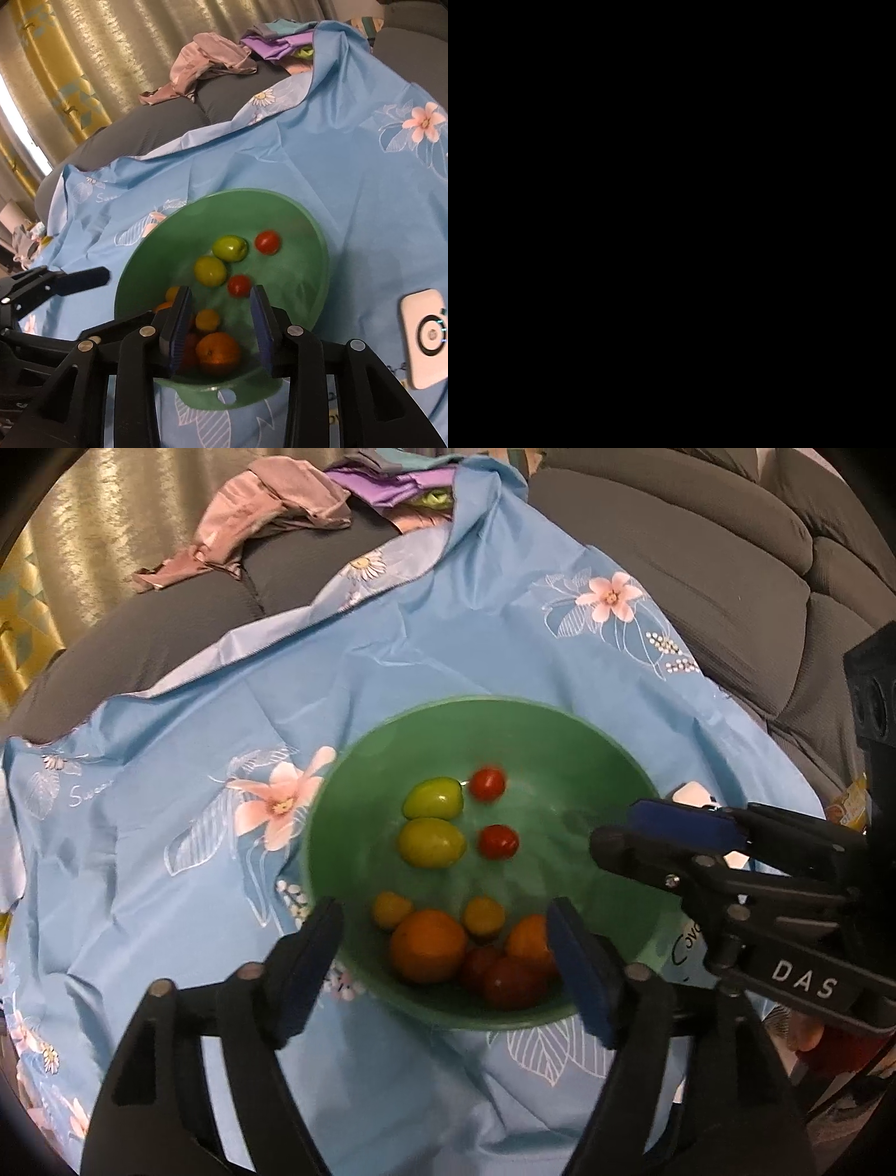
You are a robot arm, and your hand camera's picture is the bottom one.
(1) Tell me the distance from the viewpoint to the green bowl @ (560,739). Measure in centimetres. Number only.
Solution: 23.0
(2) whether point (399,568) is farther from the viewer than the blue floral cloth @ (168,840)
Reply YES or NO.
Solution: YES
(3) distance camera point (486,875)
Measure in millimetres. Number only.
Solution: 237
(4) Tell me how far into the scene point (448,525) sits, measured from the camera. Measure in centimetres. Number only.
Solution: 43.1
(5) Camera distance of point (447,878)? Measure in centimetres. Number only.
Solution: 23.5
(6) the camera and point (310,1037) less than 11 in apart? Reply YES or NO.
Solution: YES
